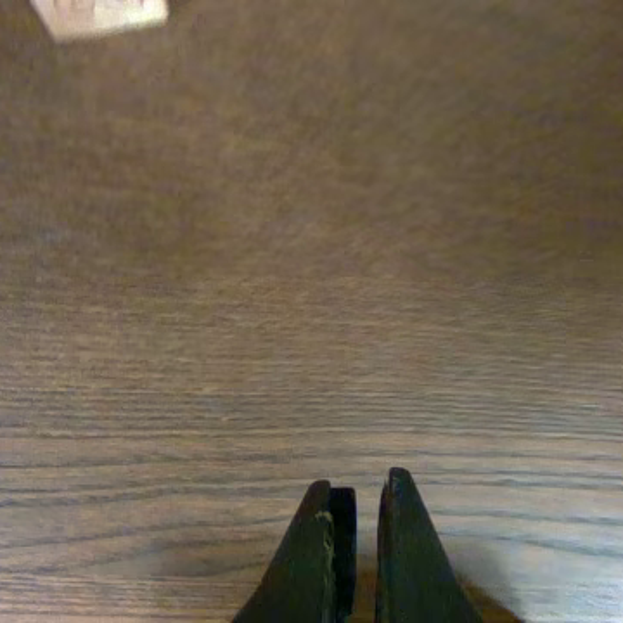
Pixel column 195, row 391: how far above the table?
0.0 inches
